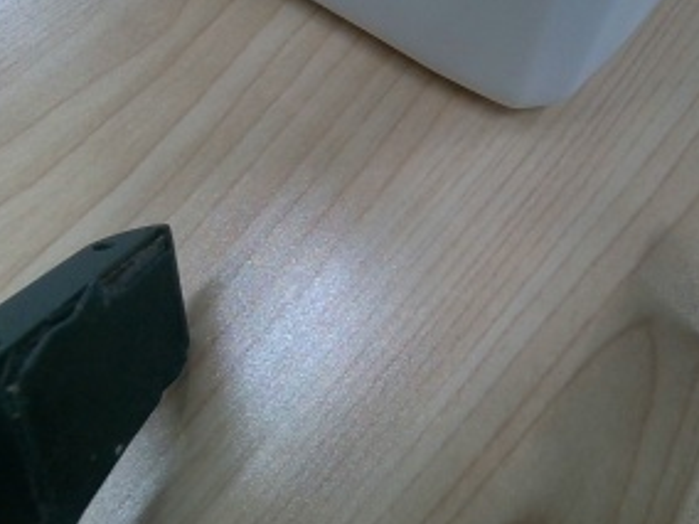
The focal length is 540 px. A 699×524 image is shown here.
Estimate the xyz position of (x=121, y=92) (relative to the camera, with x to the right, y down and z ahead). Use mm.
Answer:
(-51, -39, 128)

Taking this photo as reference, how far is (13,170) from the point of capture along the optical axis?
0.122m

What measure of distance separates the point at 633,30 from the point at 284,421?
0.402 ft

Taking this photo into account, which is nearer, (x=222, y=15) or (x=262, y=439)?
(x=262, y=439)

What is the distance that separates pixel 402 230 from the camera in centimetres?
11.0

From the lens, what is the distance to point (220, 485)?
0.096m

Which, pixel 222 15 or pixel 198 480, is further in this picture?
pixel 222 15

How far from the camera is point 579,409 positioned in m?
0.095

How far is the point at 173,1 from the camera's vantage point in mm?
137

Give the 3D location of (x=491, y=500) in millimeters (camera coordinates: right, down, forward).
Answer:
(25, 41, 91)

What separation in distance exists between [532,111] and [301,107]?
2.09 inches

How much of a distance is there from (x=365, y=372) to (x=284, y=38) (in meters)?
0.083

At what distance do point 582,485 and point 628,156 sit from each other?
0.071 metres

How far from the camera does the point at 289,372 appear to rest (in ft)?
0.334

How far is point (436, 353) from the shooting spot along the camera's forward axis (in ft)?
0.331

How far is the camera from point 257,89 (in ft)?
0.412

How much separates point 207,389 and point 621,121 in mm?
105

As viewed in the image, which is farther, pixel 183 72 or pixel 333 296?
pixel 183 72

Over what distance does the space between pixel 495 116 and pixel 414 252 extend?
0.039 meters

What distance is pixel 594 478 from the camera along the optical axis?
91 millimetres

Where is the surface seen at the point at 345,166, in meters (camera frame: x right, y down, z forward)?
(-0.001, -0.021, 0.117)
